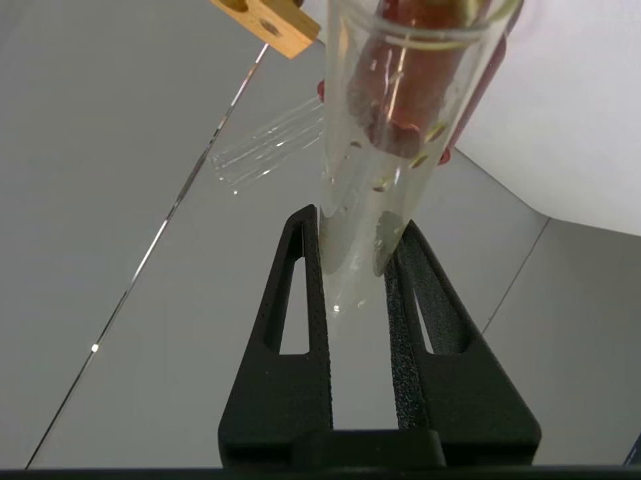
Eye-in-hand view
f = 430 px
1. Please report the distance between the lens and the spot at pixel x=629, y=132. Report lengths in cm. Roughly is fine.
28
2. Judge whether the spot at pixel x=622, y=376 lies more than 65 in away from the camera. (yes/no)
No.
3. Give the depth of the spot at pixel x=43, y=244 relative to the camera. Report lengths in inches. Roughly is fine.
15
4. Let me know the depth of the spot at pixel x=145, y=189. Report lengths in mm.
385
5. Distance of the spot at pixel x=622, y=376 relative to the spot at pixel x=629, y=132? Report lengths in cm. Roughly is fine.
59
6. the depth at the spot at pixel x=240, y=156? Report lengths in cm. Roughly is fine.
41
